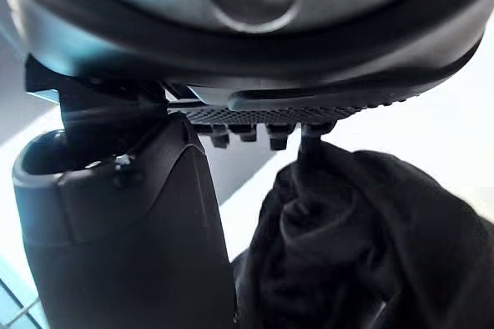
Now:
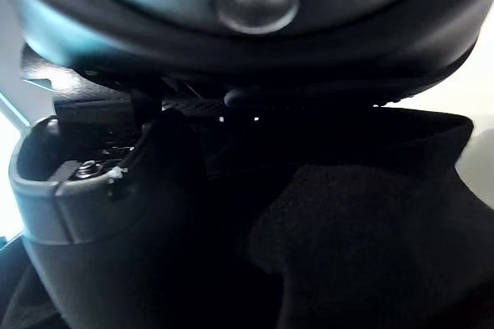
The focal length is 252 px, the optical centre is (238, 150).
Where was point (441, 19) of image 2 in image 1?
on the gripper
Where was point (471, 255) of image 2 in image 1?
out of view
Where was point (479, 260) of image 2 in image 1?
out of view
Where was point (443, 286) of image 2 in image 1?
out of view
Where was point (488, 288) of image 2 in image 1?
out of view
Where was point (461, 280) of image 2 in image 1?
out of view
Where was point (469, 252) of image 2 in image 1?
out of view
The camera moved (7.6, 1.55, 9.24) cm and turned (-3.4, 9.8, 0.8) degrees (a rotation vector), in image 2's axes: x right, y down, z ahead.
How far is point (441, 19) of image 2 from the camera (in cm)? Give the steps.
Same point in image 1: it moves with the camera, so can't triangulate
Estimated depth ≈ 4.4 cm
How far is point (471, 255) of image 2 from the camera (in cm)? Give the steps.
Same point in image 1: out of view, so can't triangulate
Estimated depth ≈ 6.7 cm
